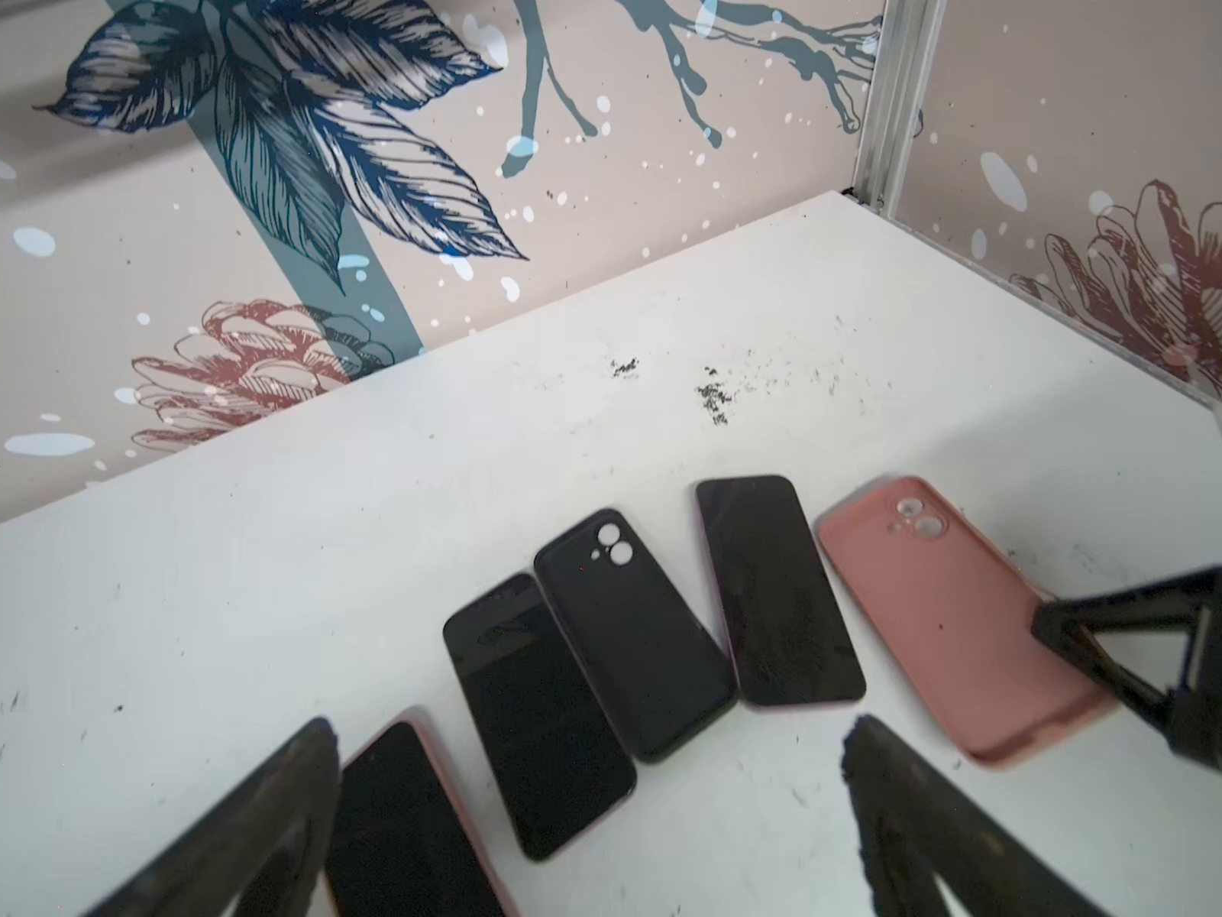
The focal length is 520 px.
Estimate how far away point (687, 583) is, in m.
0.349
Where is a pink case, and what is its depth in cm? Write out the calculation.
Location: (948, 603)
Edges: (897, 660), (1021, 575)
Apparent span = √((1021 - 897)² + (660 - 575)²) = 150 px
Real span ≈ 7.9 cm
Depth = focal length · real span / apparent span = 520 · 7.9 / 150 = 27.4 cm
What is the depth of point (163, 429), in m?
0.537
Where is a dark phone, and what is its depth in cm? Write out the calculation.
Location: (561, 766)
Edges: (469, 604), (587, 825)
Apparent span = √((587 - 469)² + (825 - 604)²) = 251 px
Real span ≈ 14.4 cm
Depth = focal length · real span / apparent span = 520 · 14.4 / 251 = 29.8 cm
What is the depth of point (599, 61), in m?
0.474
